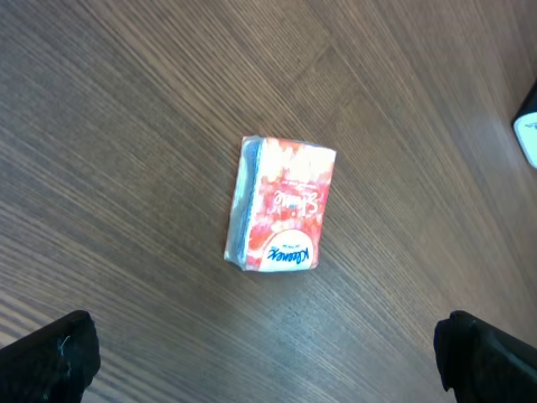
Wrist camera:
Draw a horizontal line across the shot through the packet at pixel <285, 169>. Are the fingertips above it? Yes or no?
no
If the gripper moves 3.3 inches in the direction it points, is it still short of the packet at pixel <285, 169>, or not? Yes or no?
yes
